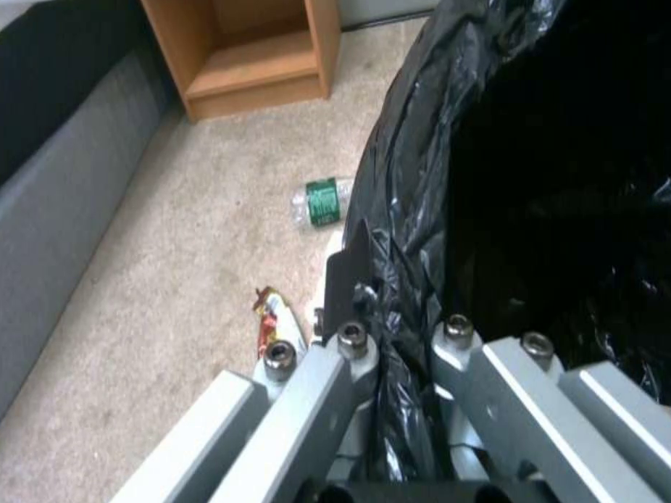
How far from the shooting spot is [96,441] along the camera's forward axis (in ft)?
1.576

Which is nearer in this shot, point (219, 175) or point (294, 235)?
point (294, 235)

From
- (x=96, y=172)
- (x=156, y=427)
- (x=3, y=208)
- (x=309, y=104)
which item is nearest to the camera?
(x=156, y=427)

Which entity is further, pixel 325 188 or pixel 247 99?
pixel 247 99

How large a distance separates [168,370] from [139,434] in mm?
75

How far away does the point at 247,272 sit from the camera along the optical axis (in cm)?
60.2

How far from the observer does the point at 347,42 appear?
103.6cm

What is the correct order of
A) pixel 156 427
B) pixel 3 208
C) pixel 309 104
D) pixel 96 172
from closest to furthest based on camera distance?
pixel 156 427 < pixel 3 208 < pixel 96 172 < pixel 309 104

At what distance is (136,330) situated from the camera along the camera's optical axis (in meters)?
0.581

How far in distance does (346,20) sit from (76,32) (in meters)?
0.693

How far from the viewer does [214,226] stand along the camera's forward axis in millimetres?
689

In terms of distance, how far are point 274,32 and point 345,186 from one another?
59.4cm

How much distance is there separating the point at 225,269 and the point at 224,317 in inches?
3.28

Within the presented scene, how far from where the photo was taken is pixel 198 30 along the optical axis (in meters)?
0.958

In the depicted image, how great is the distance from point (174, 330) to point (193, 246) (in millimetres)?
147

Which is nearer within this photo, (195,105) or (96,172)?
(96,172)

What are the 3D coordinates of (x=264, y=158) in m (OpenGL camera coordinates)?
(-0.159, 0.156, -0.788)

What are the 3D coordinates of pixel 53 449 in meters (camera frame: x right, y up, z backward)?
(-0.396, -0.208, -0.488)

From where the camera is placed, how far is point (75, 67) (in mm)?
676

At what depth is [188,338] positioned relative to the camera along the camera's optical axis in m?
0.549

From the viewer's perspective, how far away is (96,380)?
540 millimetres

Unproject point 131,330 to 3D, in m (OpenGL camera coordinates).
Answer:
(-0.340, -0.098, -0.583)

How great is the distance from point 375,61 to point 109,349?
0.776 m
